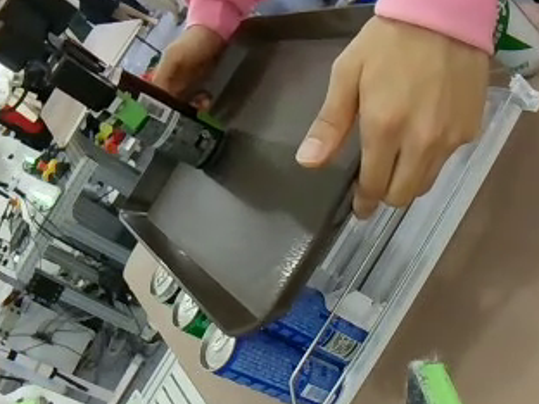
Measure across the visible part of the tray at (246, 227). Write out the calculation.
Actual span ≈ 31.5 cm
Edges: (184, 289), (371, 9)
Apparent span = √((371 - 184)² + (289 - 9)²) = 337 px
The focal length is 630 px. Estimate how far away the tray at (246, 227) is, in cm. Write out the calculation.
Depth = focal length × actual span / apparent span = 630 × 31.5 / 337 = 58.9 cm
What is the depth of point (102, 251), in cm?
284.2
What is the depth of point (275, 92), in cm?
65.5
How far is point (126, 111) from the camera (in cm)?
57.0
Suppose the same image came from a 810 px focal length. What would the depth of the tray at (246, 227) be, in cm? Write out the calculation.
Depth = focal length × actual span / apparent span = 810 × 31.5 / 337 = 75.7 cm
